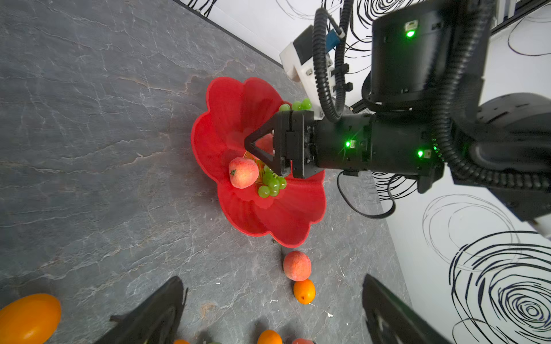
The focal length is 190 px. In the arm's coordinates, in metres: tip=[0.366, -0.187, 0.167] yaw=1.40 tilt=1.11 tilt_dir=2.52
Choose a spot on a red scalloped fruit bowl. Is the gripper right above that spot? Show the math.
Red scalloped fruit bowl: at (242, 105)
Going straight down, the gripper lands at: (172, 280)
Gap right in the picture: about 0.046 m
Gap up in the picture: about 0.238 m
Picture right, in the arm's axes = (cos(yaw), sin(yaw)) = (cos(1.40), sin(1.40)) = (0.170, 0.985)
Picture up, in the arm's axes = (-sin(yaw), cos(yaw)) = (-0.985, 0.170)
Move = gap right * picture right + gap up * picture up = 0.046 * (0.170, 0.985) + 0.238 * (-0.985, 0.170) = (-0.227, 0.086) m
New position = tip + move = (0.366, -0.187) + (-0.227, 0.086) = (0.139, -0.101) m
Length of the move = sqrt((-0.227)^2 + 0.086^2) = 0.243 m
Lined up (within 0.02 m)? 0.243 >= 0.02, so no
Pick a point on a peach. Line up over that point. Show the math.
Peach: at (297, 265)
Going straight down, the gripper lands at: (172, 280)
Gap right in the picture: about 0.156 m
Gap up in the picture: about 0.016 m
Picture right, in the arm's axes = (cos(yaw), sin(yaw)) = (cos(1.40), sin(1.40)) = (0.170, 0.985)
Picture up, in the arm's axes = (-sin(yaw), cos(yaw)) = (-0.985, 0.170)
Move = gap right * picture right + gap up * picture up = 0.156 * (0.170, 0.985) + 0.016 * (-0.985, 0.170) = (0.011, 0.156) m
New position = tip + move = (0.366, -0.187) + (0.011, 0.156) = (0.377, -0.031) m
Length of the move = sqrt(0.011^2 + 0.156^2) = 0.156 m
Lined up before the move (within 0.02 m)? 0.156 >= 0.02, so no
